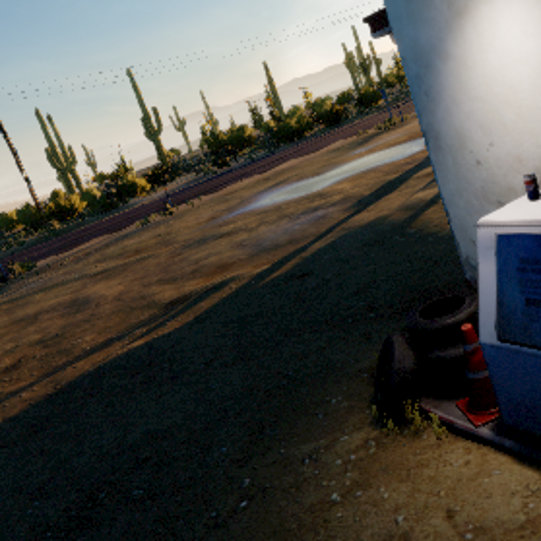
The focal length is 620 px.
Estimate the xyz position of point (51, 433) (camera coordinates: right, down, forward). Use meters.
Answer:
(-2.76, 2.09, 8.65)

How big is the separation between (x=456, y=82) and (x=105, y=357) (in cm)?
799

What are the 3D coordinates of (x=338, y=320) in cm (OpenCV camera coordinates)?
(94, 67, 830)

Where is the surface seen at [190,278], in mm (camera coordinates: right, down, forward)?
(-1682, 146, 14291)

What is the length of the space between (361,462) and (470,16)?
3.49 meters

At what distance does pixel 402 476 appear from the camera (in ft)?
14.9

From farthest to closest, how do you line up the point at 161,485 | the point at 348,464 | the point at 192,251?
the point at 192,251 > the point at 161,485 > the point at 348,464

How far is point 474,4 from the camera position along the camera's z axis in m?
4.13

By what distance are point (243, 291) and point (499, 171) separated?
7.49 m

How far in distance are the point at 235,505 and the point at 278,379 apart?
2099 millimetres

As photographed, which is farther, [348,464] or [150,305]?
[150,305]

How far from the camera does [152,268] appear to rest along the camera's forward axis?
17.1m

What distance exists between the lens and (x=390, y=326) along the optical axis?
7333 mm

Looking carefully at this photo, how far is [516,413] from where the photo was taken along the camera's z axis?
4.14m

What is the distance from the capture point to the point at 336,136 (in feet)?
113

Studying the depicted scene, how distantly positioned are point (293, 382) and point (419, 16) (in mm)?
4050

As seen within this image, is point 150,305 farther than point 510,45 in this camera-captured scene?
Yes

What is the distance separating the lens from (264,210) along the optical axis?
19.4 metres

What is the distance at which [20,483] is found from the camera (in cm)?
742

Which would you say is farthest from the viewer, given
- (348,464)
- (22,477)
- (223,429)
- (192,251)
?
(192,251)

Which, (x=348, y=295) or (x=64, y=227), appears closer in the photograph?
(x=348, y=295)

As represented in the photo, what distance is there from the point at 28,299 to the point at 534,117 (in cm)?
1752

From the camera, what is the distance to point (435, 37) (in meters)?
4.58
